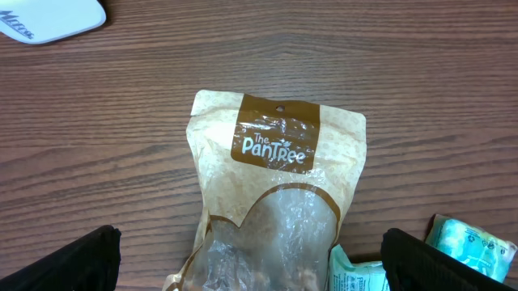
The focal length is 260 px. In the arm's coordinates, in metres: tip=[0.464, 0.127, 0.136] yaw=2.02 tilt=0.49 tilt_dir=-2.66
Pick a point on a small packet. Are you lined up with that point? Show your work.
Small packet: at (475, 247)
Going straight down, the gripper lands at: (259, 197)
Gap right in the picture ~ 0.163 m
Gap up in the picture ~ -0.035 m
Picture right, in the arm's axes = (cos(yaw), sin(yaw)) = (cos(2.02), sin(2.02)) = (-0.434, 0.901)
Picture up, in the arm's axes = (-sin(yaw), cos(yaw)) = (-0.901, -0.434)
Move = gap right * picture right + gap up * picture up = 0.163 * (-0.434, 0.901) + (-0.035) * (-0.901, -0.434) = (-0.039, 0.162) m
New position = tip + move = (0.464, 0.127) + (-0.039, 0.162) = (0.425, 0.289) m
Distance to move = sqrt((-0.039)**2 + 0.162**2) = 0.167 m
Lined up (within 0.02 m)? 0.167 >= 0.02, so no
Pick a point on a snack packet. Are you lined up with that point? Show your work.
Snack packet: at (279, 149)
Going straight down, the gripper lands at: (259, 197)
Gap right in the picture ~ 0.016 m
Gap up in the picture ~ 0.039 m
Picture right, in the arm's axes = (cos(yaw), sin(yaw)) = (cos(2.02), sin(2.02)) = (-0.434, 0.901)
Picture up, in the arm's axes = (-sin(yaw), cos(yaw)) = (-0.901, -0.434)
Move = gap right * picture right + gap up * picture up = 0.016 * (-0.434, 0.901) + 0.039 * (-0.901, -0.434) = (-0.042, -0.003) m
New position = tip + move = (0.464, 0.127) + (-0.042, -0.003) = (0.422, 0.124) m
Distance to move = sqrt((-0.042)**2 + (-0.003)**2) = 0.042 m
Lined up (within 0.02 m)? 0.042 >= 0.02, so no
